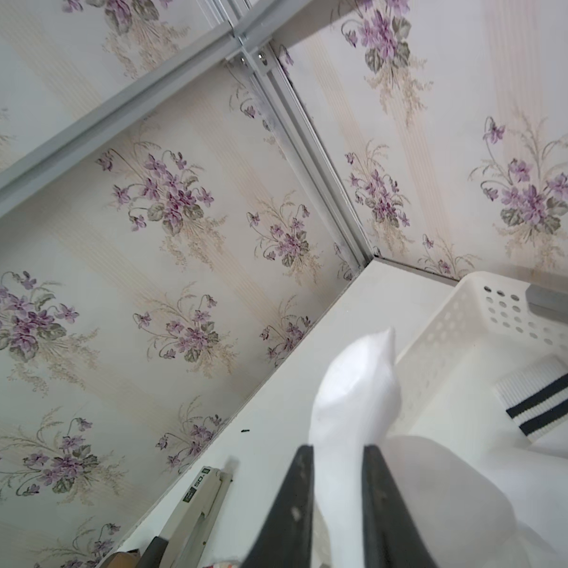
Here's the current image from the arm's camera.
<question>what's the side-to-side gap from the fingers to the white basket at <430, 335></question>
<answer>104 millimetres right.</answer>
<question>remaining end effector advance to the white basket at <430, 335>?</question>
<answer>221 millimetres.</answer>
